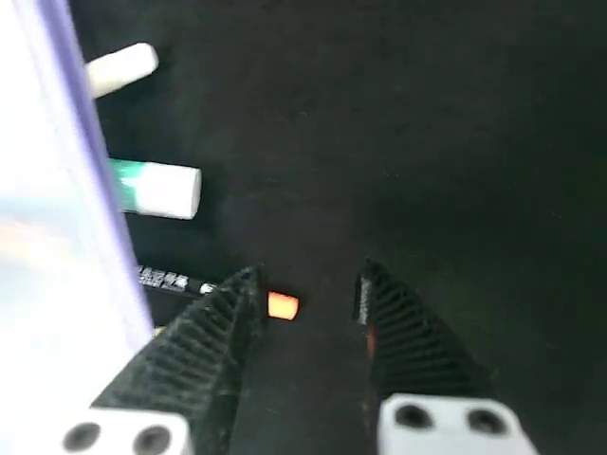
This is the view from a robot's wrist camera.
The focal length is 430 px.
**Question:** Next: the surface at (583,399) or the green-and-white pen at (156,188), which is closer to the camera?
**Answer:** The green-and-white pen at (156,188)

